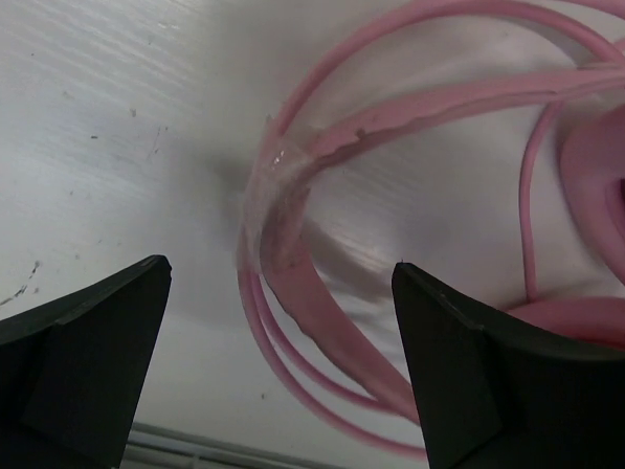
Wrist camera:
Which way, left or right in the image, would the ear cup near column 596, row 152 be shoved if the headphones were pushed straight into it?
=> right
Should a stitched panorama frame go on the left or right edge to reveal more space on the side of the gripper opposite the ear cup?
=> left
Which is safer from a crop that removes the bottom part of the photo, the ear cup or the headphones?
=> the ear cup
